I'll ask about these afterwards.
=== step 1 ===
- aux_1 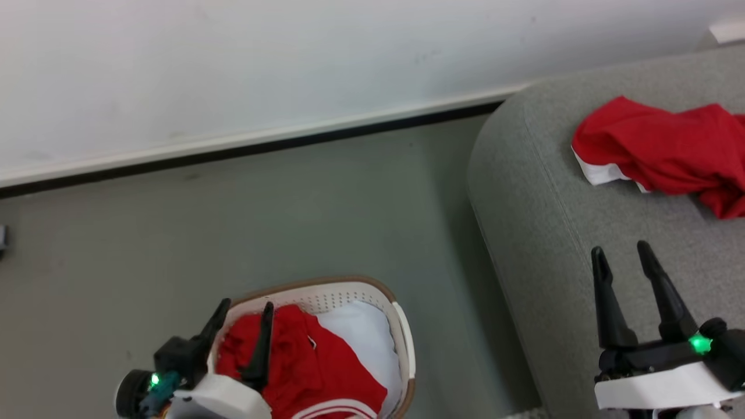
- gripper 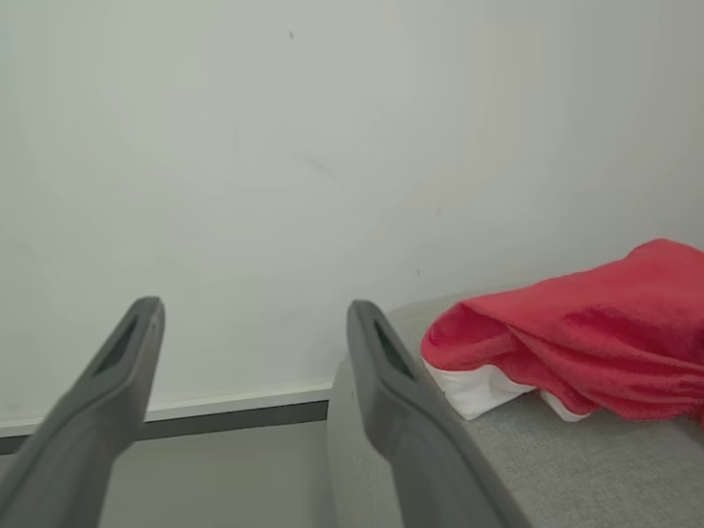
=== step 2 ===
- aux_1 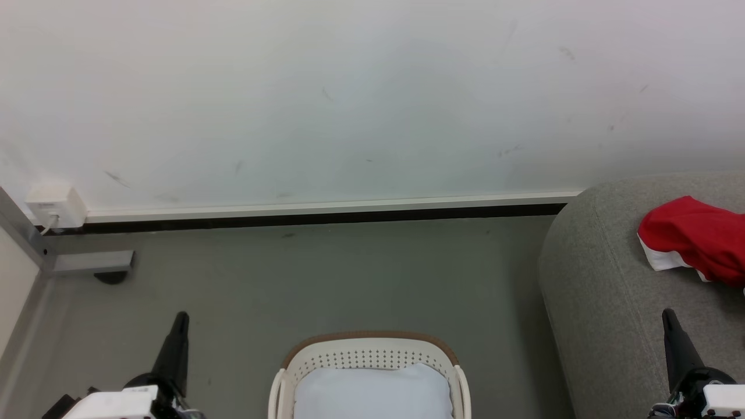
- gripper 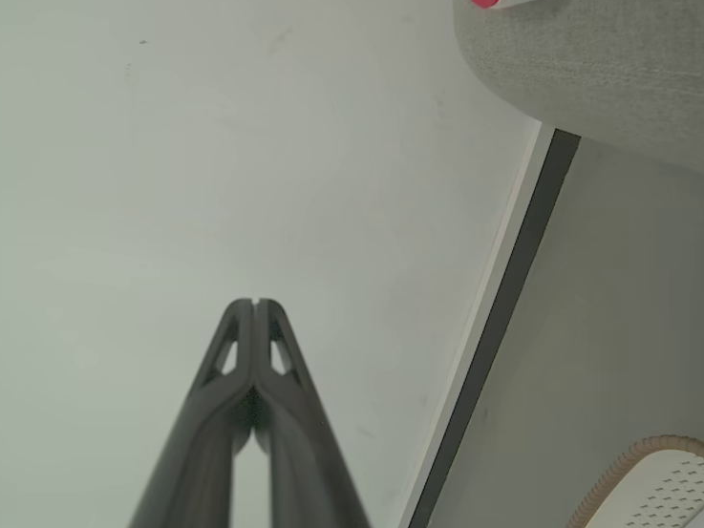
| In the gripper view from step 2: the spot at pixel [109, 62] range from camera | 518 millimetres |
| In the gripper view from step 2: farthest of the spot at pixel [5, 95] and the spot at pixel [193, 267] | The spot at pixel [193, 267] |
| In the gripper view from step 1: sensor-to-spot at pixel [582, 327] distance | 267 millimetres |
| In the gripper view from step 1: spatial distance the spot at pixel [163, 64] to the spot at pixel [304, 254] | 309 millimetres |
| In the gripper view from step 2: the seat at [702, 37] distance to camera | 194 millimetres |
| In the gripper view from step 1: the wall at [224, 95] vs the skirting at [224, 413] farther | The skirting |
